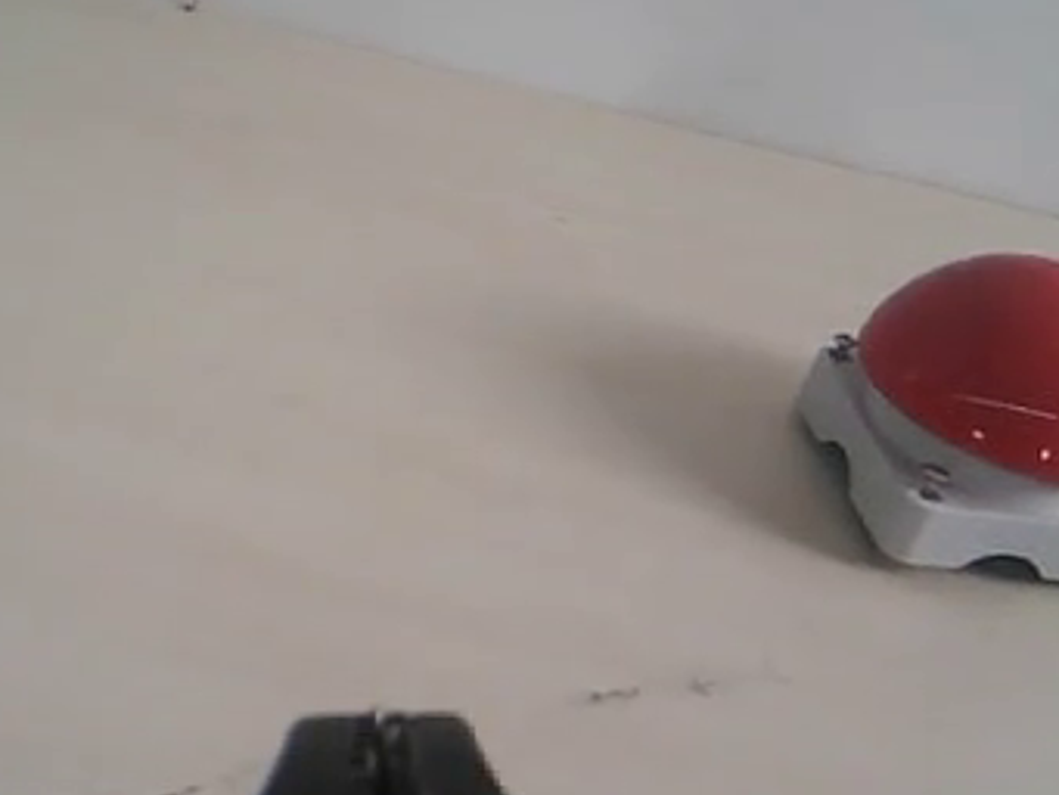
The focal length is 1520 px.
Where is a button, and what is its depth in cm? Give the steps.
Pixel: (1020, 374)
Edges: (978, 562), (1012, 256)
Size in the image = √((1012 − 978)² + (562 − 256)²) = 308 px
Physical size ≈ 8.9 cm
Depth = focal length × physical size / size in the image = 1520 × 8.9 / 308 = 43.9 cm
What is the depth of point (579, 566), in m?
0.424
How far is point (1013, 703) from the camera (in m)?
0.404
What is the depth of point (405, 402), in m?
0.477
